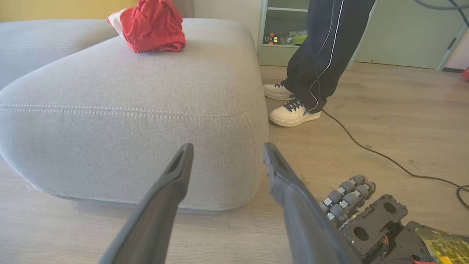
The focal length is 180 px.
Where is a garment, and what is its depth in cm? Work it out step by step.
Position in the image: (147, 23)
Opposite edges: (114, 27), (181, 24)
Apparent size = sqrt((181 - 114)^2 + (27 - 24)^2) = 67 px
Real size: about 13.7 cm
Depth = focal length * real size / apparent size = 180 * 13.7 / 67 = 36.8 cm
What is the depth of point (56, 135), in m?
0.296
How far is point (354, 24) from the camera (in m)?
0.565
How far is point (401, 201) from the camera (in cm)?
55.4
